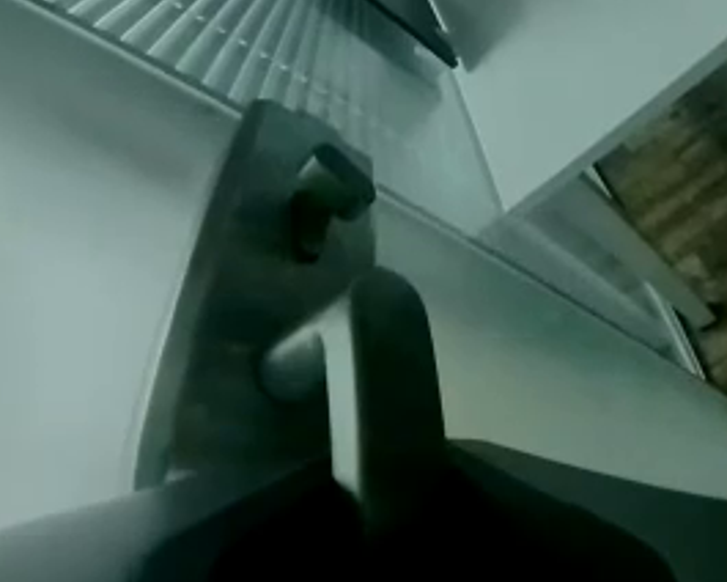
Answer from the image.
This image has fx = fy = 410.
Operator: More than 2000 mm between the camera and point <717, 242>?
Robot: No.
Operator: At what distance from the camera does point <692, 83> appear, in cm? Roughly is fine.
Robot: The camera is 29 cm from point <692, 83>.
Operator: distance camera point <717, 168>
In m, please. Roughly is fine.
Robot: Looks like 0.82 m.
